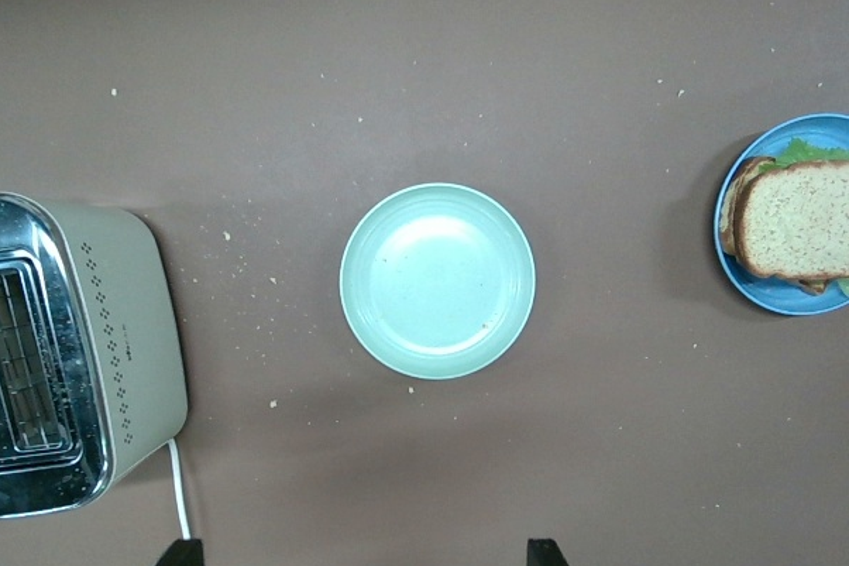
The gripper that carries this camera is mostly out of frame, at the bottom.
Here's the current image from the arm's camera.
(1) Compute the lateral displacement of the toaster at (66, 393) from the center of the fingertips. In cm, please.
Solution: left 24.2 centimetres
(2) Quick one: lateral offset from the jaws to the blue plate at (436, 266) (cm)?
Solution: right 4.5 centimetres
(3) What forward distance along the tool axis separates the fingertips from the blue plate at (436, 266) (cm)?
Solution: 41.5 centimetres
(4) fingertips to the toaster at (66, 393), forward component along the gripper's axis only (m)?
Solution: 0.244 metres
